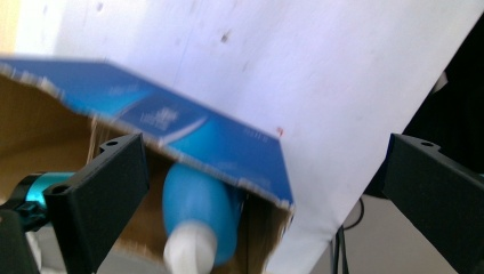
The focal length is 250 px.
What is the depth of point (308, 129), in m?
0.325
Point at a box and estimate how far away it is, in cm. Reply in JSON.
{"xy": [74, 103], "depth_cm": 16.3}
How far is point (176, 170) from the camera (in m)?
0.191
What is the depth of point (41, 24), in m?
0.305
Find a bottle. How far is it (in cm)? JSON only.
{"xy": [202, 202], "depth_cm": 17.4}
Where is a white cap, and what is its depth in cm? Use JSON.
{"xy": [191, 248], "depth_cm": 15.1}
